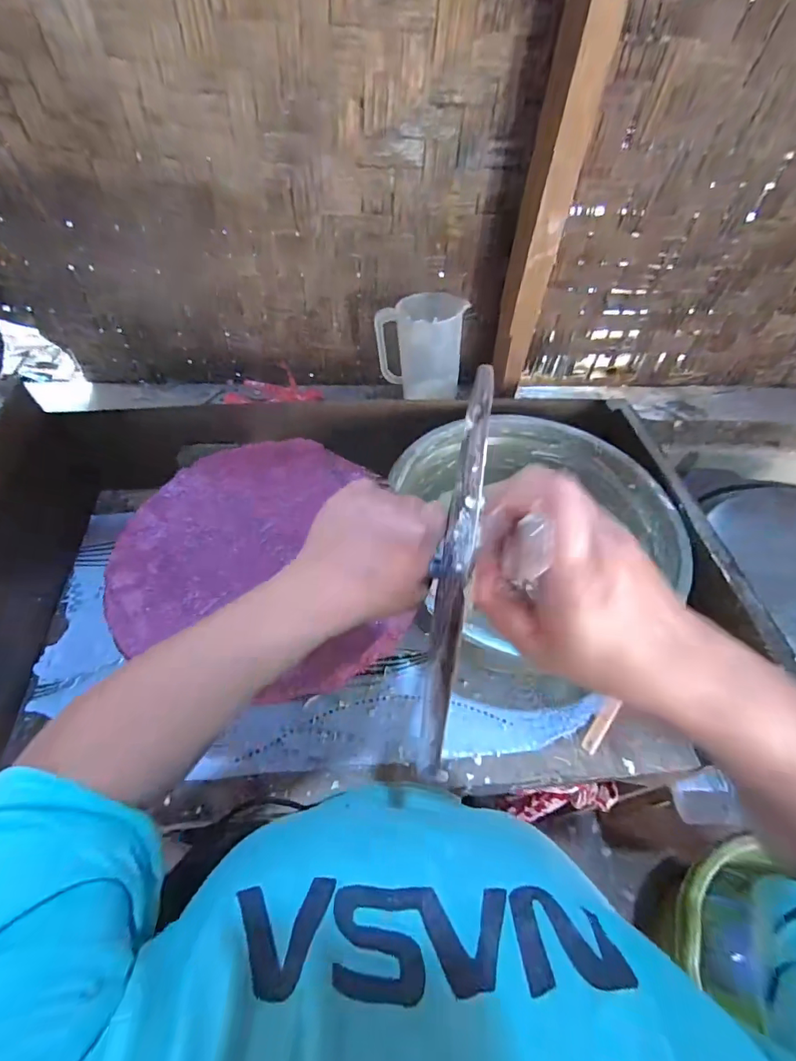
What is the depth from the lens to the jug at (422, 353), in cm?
81.4
